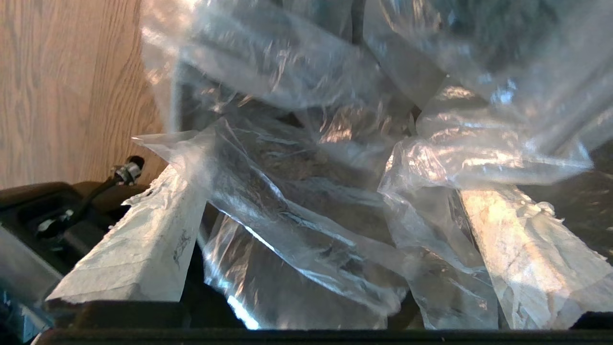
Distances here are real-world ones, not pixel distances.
How far are the spot at <116, 117> and the spot at <26, 45> from each other? A rough figure will do. Answer: about 23 centimeters
The spot at <145, 115> and the spot at <34, 163>: which of them is farther from the lens? Answer: the spot at <34, 163>
How much farther away does the spot at <127, 86> sit than the spot at <92, 191>? A rough figure will do. Answer: about 14 centimeters
